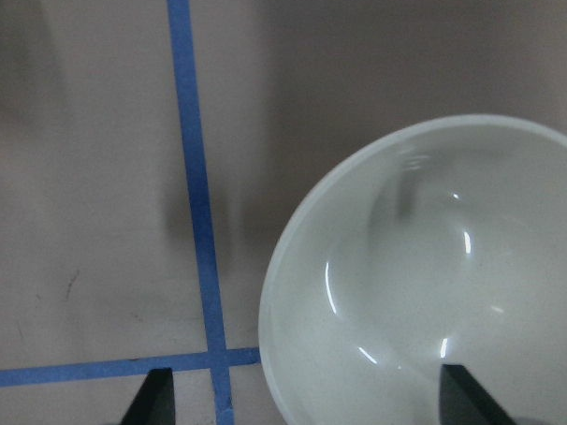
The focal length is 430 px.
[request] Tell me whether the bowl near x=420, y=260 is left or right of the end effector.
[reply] right
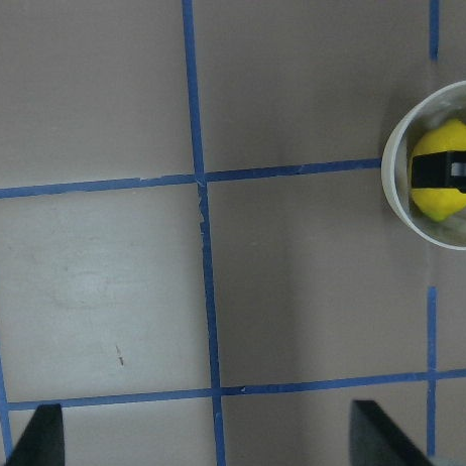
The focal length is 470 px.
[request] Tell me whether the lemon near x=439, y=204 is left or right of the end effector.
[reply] right
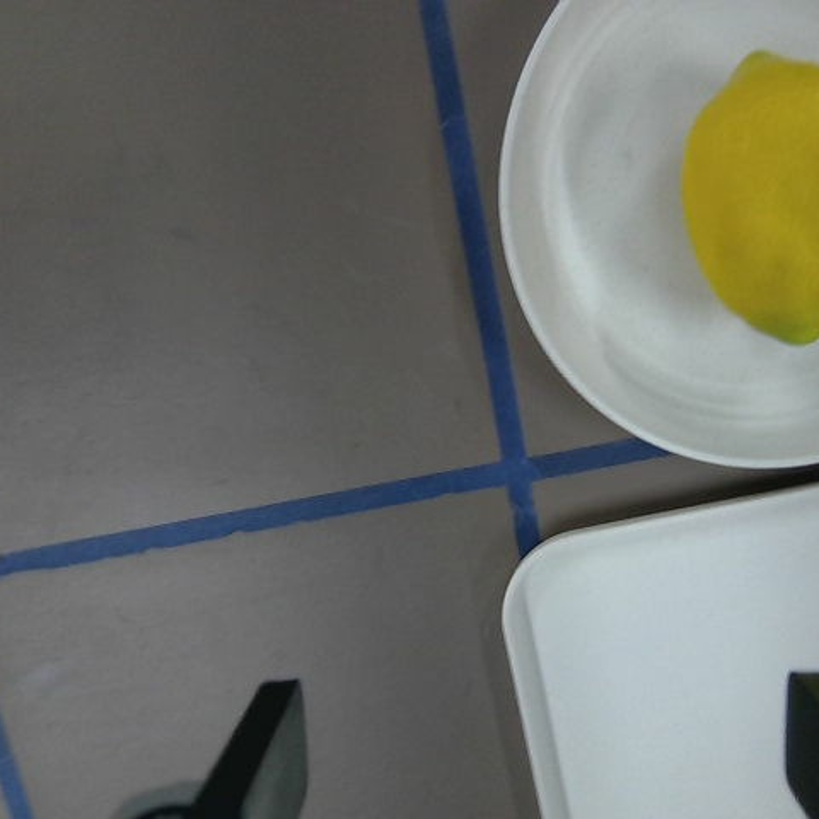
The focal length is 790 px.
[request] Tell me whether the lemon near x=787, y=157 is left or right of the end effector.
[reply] right
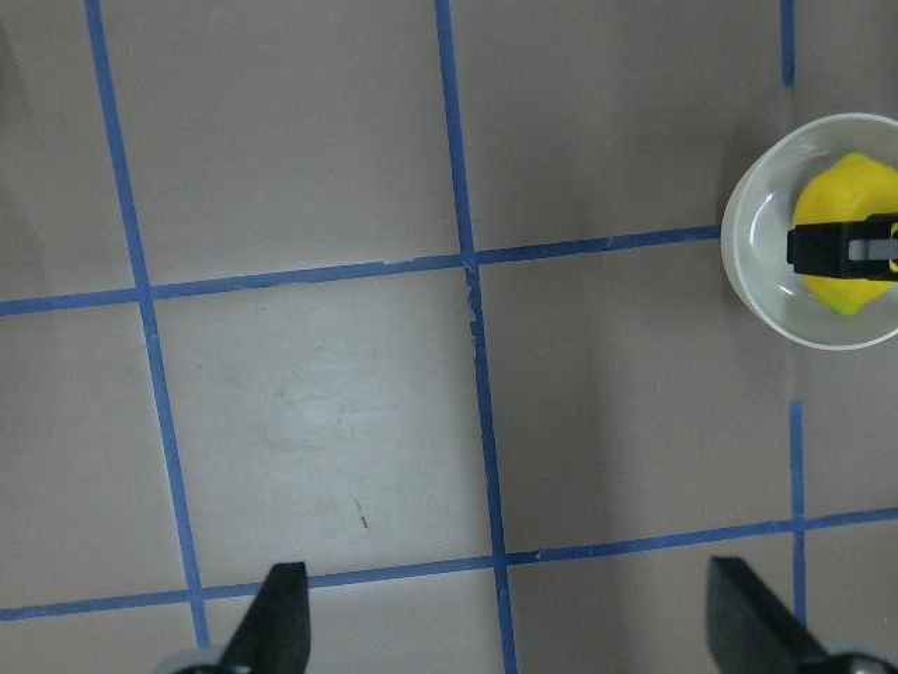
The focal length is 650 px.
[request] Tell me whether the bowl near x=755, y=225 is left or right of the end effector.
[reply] right
